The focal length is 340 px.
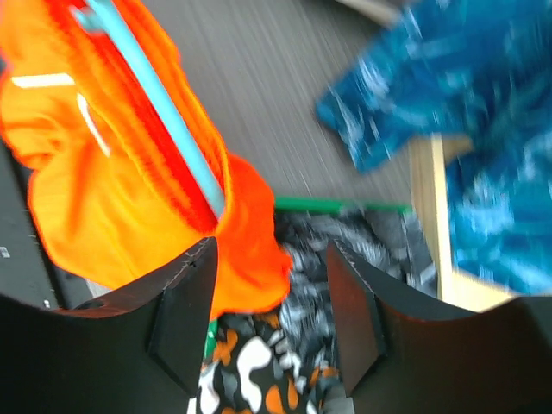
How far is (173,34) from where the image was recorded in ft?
1.401

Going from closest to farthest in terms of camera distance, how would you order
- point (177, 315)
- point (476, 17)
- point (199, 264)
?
point (177, 315) < point (199, 264) < point (476, 17)

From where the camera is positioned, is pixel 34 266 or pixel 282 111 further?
pixel 282 111

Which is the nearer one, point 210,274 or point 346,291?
point 346,291

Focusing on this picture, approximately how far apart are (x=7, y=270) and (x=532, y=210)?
0.649 meters

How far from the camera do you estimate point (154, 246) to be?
0.346 meters

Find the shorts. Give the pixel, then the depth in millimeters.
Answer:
[113, 181], 358 millimeters

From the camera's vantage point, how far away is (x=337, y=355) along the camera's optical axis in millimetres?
353

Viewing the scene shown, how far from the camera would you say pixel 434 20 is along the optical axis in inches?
9.91

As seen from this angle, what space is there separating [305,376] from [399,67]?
1.048 ft

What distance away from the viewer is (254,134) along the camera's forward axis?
437 millimetres

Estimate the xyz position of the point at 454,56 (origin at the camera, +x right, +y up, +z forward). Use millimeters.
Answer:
(133, 113, 251)

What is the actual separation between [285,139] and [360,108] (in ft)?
0.390

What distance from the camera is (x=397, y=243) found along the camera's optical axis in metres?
0.333

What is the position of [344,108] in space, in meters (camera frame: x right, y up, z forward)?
(0.076, 0.111, 0.380)

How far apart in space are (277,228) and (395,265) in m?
0.130

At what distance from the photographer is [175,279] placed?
0.095 m

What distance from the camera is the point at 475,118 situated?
0.386m
